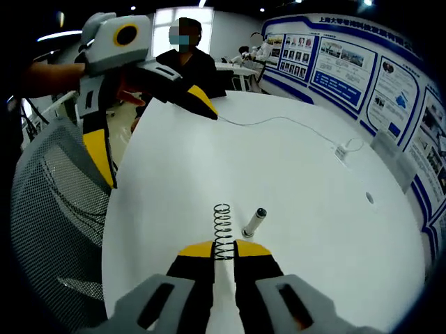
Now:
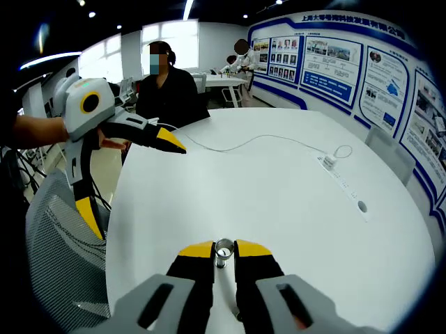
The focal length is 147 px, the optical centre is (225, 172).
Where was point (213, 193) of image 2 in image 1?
[235, 161]
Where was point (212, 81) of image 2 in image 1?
[223, 68]
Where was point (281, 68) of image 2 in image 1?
[292, 65]
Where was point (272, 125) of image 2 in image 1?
[286, 111]
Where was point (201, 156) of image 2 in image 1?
[220, 126]
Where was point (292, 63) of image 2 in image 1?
[304, 61]
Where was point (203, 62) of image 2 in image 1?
[215, 50]
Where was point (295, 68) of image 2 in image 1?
[306, 66]
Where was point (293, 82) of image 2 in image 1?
[303, 80]
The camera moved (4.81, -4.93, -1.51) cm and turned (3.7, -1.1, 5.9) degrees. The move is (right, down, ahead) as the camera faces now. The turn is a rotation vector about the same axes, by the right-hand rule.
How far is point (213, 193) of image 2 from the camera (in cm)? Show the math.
Match in image 1: (235, 161)
Lens distortion: small
With the camera's turn undone = (235, 161) rotated by (-3.7, 1.1, -5.9) degrees = (237, 169)
Shift in x = 237 − 213 = 24 px
Pixels from centre = 237 − 225 = 12 px
Depth = (focal length × move right − pixels from centre × move ahead) ÷ shift = (147 × 4.81 − 12 × (-1.51)) ÷ 24 = (707.07 − (-18.12)) ÷ 24 = 725.19 ÷ 24 = 30.2 cm
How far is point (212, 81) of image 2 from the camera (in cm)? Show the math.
Match in image 1: (223, 68)
Lens distortion: too large to triangulate
Depth ≈ 174.2 cm
